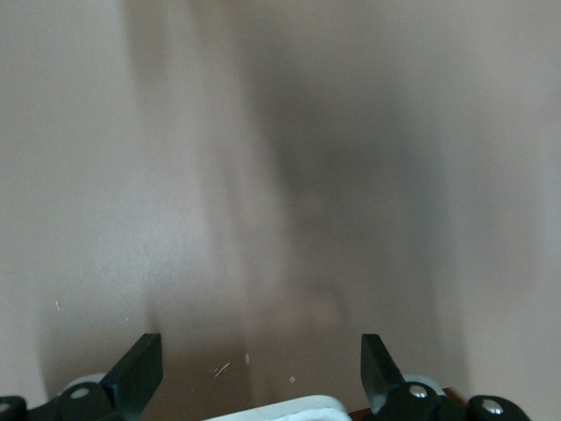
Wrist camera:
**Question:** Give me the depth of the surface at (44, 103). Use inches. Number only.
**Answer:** 10.8

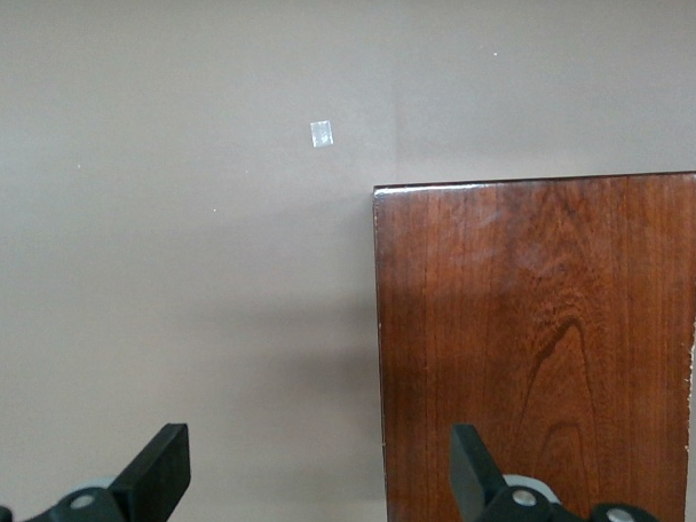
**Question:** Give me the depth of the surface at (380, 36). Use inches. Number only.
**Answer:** 20.9

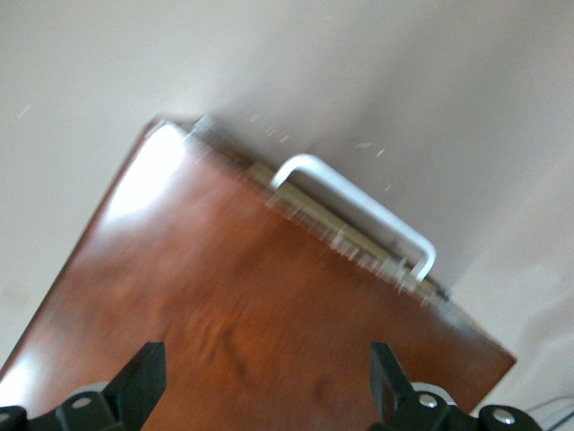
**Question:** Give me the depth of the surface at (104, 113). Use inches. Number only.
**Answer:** 15.4

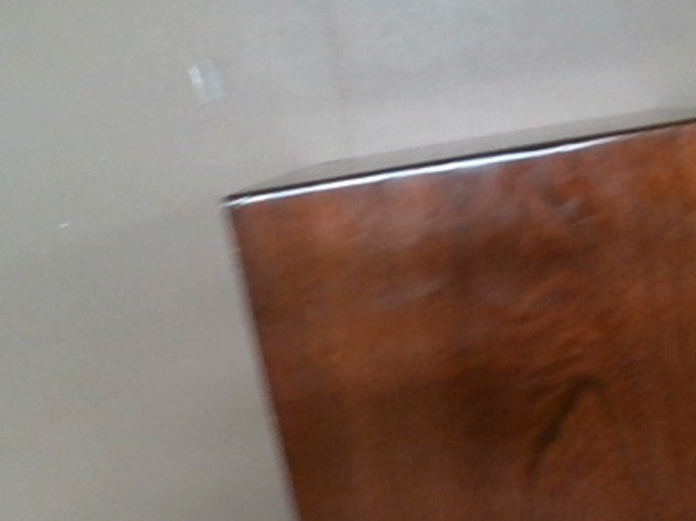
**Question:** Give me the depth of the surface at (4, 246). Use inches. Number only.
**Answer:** 22.9

